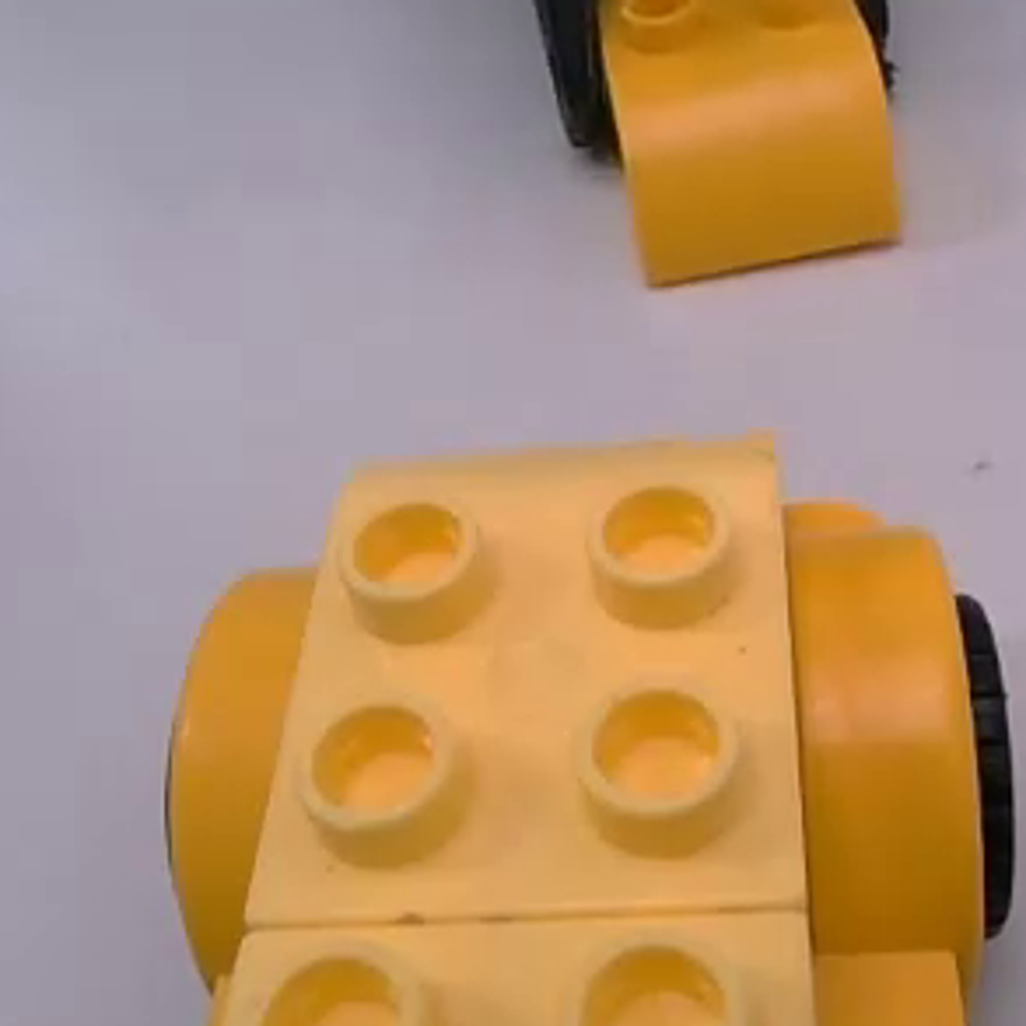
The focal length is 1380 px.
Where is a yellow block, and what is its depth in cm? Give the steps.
Pixel: (740, 50)
Opposite edges: (613, 114), (877, 62)
Apparent size = √((877 - 613)² + (114 - 62)²) = 269 px
True size ≈ 3.2 cm
Distance = focal length · true size / apparent size = 1380 · 3.2 / 269 = 16.4 cm
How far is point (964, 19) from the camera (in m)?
0.201
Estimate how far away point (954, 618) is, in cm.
8.9
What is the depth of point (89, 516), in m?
0.158
